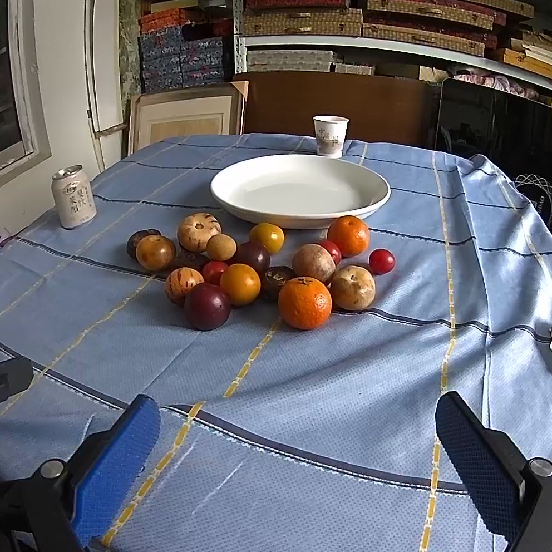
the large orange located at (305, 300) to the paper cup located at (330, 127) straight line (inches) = 20
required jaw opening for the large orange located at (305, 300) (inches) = 2
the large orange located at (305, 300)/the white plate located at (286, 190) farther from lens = white plate
